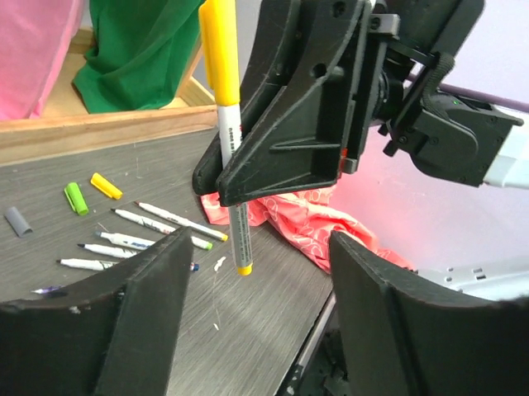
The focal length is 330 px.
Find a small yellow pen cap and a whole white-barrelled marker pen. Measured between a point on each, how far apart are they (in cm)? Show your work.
Small yellow pen cap: pixel (97, 181), depth: about 39.8 cm
Whole white-barrelled marker pen: pixel (142, 220), depth: about 40.0 cm
Difference across the image: about 7.4 cm
Depth difference = 40.0 - 39.8 = 0.2 cm
Distance = sqrt(difference across the image^2 + depth difference^2) = sqrt(7.4^2 + 0.2^2) = 7.4 cm
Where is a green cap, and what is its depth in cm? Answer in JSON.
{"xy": [72, 190], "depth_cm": 36.6}
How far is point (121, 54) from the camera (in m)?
0.515
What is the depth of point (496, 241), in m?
0.577
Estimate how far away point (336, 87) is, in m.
0.177
